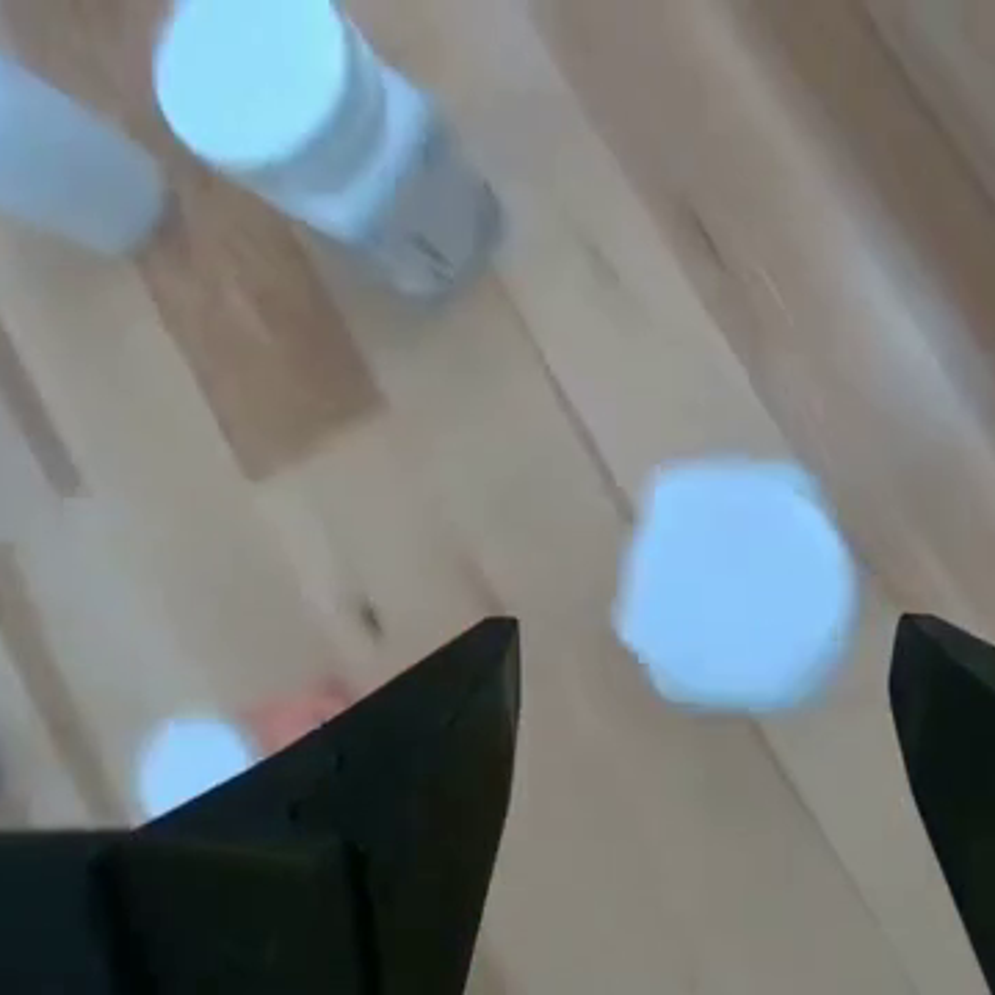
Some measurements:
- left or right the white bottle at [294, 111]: Left.
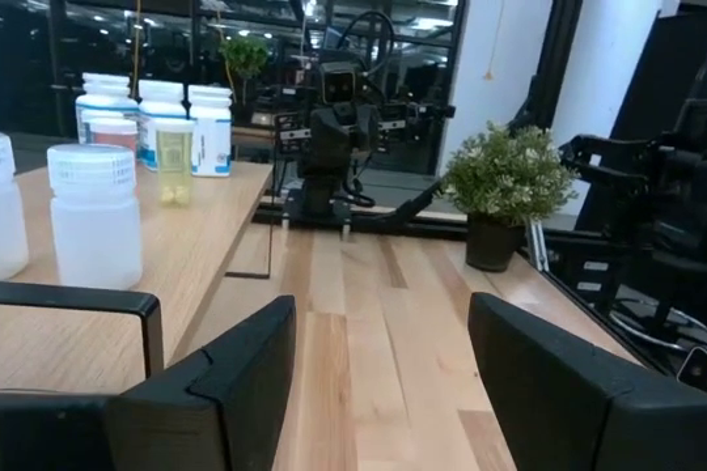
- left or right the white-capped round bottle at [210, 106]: Left.
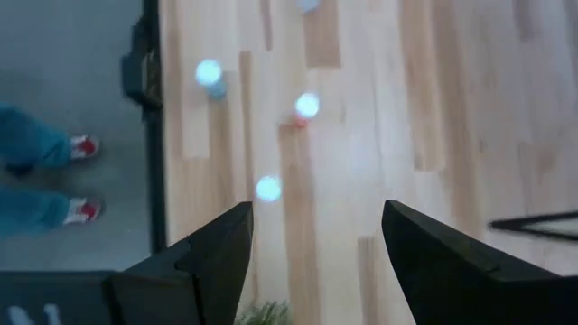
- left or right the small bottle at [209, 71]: Left.
